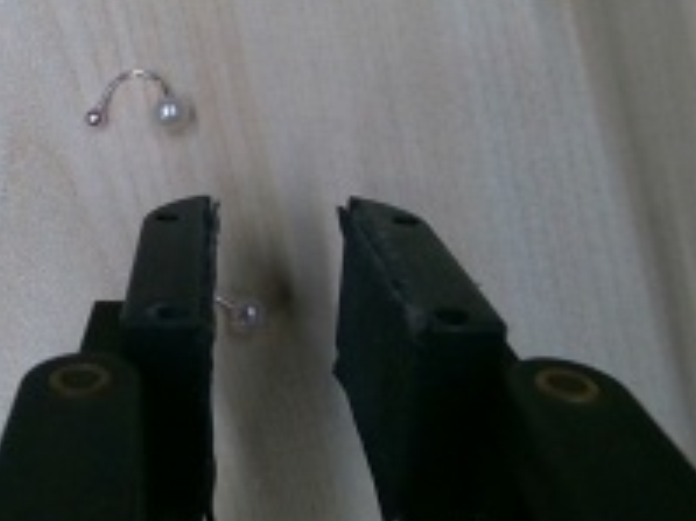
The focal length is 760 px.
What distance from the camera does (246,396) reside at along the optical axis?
0.396 feet

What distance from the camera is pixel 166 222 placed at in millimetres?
87

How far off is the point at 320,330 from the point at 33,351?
0.149 ft

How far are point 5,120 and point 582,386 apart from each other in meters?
0.090

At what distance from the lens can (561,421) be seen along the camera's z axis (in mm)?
66

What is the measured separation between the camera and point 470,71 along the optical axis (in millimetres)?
123

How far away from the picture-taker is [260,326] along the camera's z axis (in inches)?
4.74

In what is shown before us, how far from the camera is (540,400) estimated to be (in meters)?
0.069

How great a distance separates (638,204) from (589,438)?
0.073 m

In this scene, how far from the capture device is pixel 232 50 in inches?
4.60

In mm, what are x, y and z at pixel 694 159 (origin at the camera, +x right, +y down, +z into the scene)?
(53, -16, 129)

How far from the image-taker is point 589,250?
0.128 m

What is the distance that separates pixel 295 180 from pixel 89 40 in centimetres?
4.0

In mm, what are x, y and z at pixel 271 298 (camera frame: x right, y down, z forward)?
(-12, 6, 120)

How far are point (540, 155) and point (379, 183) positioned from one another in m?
0.025

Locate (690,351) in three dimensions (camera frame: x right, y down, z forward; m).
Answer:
(0.052, 0.014, 0.131)

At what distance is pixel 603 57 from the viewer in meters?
0.126

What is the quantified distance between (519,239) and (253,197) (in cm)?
4.2
